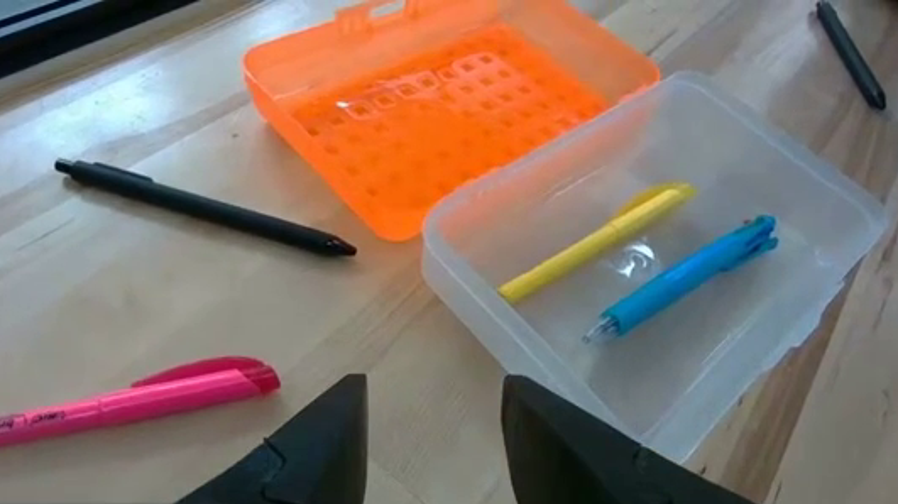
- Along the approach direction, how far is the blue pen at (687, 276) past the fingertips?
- It's 15 centimeters.
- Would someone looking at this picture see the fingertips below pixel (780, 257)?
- Yes.
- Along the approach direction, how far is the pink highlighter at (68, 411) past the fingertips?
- It's 7 centimeters.
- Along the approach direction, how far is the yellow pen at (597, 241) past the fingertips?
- It's 17 centimeters.
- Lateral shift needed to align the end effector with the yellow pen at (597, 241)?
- It comes to 9 centimeters right.
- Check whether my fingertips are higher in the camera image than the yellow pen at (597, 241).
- No.
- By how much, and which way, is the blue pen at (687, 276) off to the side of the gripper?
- 13 centimeters right to line up with the blue pen at (687, 276).
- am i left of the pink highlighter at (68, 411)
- no
